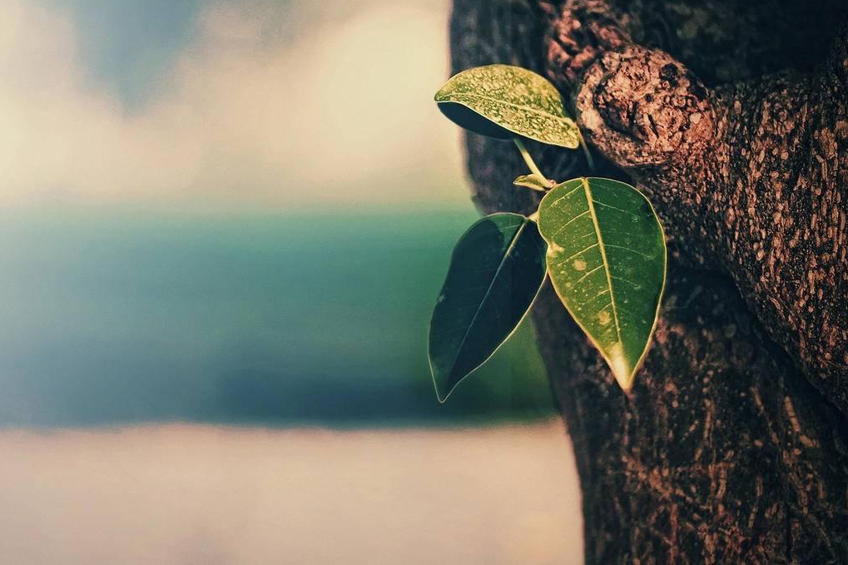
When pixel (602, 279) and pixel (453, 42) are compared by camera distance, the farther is pixel (453, 42).
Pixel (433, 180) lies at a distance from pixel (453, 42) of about 6.4 cm.
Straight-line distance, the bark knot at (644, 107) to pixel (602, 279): 6.2 cm.
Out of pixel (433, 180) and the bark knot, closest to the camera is the bark knot.
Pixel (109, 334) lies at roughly 44.6 cm from the camera.
